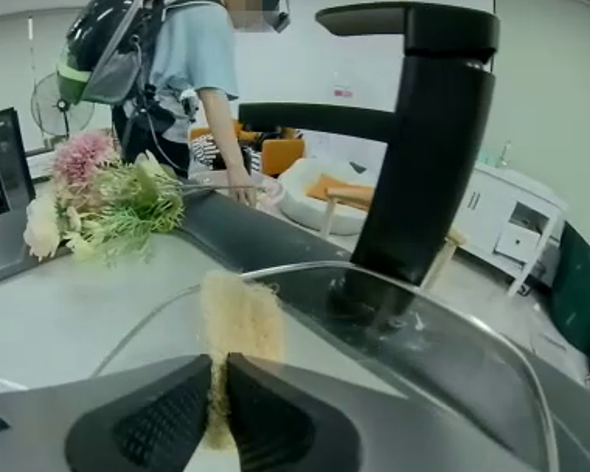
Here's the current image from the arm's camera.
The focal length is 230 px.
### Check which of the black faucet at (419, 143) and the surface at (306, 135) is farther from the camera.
the surface at (306, 135)

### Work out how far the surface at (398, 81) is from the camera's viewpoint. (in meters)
~2.07 meters

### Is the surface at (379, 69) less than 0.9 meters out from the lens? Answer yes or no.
no

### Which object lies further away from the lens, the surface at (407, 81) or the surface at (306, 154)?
the surface at (306, 154)

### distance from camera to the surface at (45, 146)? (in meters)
~2.14 meters

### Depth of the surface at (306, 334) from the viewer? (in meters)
~0.15 meters

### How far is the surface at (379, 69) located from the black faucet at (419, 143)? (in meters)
~2.67 meters

